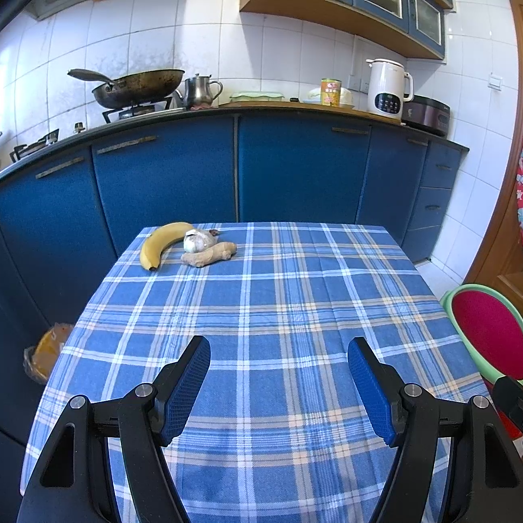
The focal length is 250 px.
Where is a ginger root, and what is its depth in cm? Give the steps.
Position in the image: (221, 251)
Opposite edges: (182, 263), (236, 247)
Size in pixels = √((236 − 182)² + (263 − 247)²) = 56 px
Physical size ≈ 9.4 cm
Distance from the camera = focal length × physical size / size in pixels = 250 × 9.4 / 56 = 42.0 cm
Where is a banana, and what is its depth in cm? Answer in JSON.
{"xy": [171, 233], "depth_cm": 42.6}
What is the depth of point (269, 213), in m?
0.749
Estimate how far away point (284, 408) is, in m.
0.214
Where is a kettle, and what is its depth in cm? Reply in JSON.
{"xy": [198, 97], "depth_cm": 74.2}
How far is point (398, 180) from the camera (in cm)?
90.2
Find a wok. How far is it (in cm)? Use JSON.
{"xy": [151, 86], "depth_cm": 49.7}
